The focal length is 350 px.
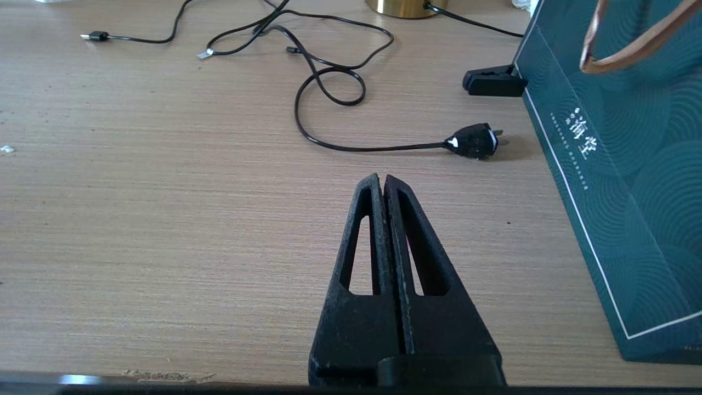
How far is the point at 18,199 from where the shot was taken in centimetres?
30.2

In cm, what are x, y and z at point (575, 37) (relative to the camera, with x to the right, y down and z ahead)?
(20.1, -14.6, 31.6)

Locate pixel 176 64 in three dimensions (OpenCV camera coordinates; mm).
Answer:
(-214, -163, 423)

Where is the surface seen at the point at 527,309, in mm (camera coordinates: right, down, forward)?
(132, 84, 265)

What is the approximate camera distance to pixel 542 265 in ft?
0.944

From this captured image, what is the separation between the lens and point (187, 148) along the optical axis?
34.5cm

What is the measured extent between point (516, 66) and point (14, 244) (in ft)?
1.747

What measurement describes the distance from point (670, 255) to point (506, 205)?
12.6cm

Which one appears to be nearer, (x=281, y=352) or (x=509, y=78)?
(x=281, y=352)

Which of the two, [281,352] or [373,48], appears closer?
[281,352]

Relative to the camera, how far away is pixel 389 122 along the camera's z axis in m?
0.380

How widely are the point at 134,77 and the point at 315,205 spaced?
0.282 metres

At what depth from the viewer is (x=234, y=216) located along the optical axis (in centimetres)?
30.1

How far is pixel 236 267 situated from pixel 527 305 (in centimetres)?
22.5

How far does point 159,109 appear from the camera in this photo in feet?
1.231

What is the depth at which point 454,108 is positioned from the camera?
0.399 metres

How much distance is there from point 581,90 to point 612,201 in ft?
0.345

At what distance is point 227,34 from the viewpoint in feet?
1.527

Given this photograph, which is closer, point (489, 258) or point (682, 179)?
point (682, 179)

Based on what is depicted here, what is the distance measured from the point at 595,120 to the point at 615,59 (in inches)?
3.91

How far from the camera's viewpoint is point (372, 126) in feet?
1.232

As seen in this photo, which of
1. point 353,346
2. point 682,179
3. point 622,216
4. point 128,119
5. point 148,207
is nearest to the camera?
point 353,346

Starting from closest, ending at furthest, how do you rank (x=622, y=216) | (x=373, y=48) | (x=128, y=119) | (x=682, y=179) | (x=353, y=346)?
1. (x=353, y=346)
2. (x=682, y=179)
3. (x=622, y=216)
4. (x=128, y=119)
5. (x=373, y=48)
